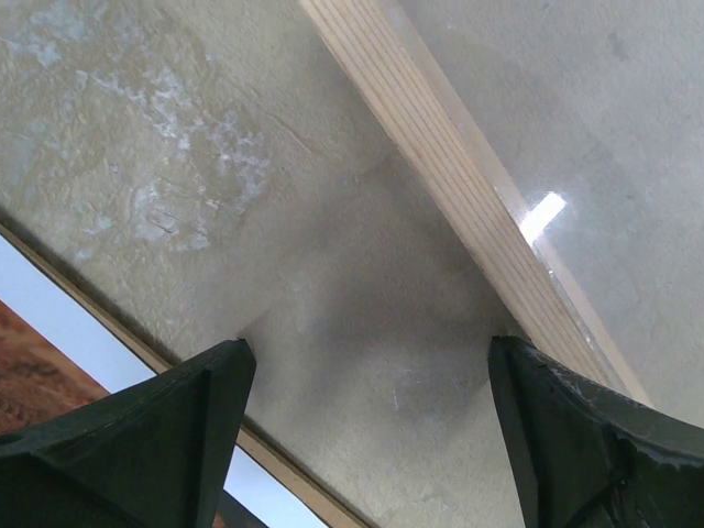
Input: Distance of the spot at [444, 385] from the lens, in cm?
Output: About 15.2 cm
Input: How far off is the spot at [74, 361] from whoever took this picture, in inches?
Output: About 6.1 in
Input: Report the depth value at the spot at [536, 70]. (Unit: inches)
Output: About 4.8 in
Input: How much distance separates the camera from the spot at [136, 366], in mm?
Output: About 152 mm
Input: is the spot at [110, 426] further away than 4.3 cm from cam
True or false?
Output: True
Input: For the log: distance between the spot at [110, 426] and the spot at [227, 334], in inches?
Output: About 2.7 in
